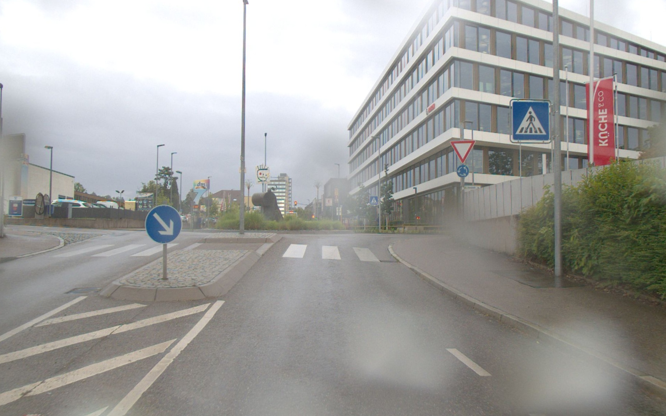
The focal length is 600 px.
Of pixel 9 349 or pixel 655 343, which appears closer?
pixel 9 349

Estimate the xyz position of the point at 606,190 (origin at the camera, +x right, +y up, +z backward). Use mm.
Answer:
(4634, 284, -10069)

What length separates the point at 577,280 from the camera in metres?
11.0

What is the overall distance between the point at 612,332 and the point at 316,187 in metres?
30.1

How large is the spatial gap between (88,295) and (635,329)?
24.6ft

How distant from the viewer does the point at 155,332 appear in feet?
22.3

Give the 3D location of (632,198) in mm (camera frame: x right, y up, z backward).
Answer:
(4598, 133, -9118)

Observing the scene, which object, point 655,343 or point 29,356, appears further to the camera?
point 655,343

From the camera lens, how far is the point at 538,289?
9.93 metres

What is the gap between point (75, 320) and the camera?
897 cm

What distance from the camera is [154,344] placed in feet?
20.9

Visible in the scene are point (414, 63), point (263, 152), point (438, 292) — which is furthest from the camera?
point (414, 63)

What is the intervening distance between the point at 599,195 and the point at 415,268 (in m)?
4.55

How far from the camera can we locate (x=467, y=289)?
399 inches

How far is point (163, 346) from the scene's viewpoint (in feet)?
20.2

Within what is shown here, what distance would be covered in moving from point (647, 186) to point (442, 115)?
420cm

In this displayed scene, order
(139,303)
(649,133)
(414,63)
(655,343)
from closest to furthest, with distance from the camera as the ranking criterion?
(655,343) < (139,303) < (414,63) < (649,133)

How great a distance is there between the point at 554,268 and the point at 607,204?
2.36m

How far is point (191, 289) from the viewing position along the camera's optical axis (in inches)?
366

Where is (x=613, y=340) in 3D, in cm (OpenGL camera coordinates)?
(309, -139, -656)

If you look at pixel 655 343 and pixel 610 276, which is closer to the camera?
pixel 655 343

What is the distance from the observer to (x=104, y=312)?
9151 millimetres

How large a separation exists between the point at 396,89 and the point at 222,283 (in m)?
5.31
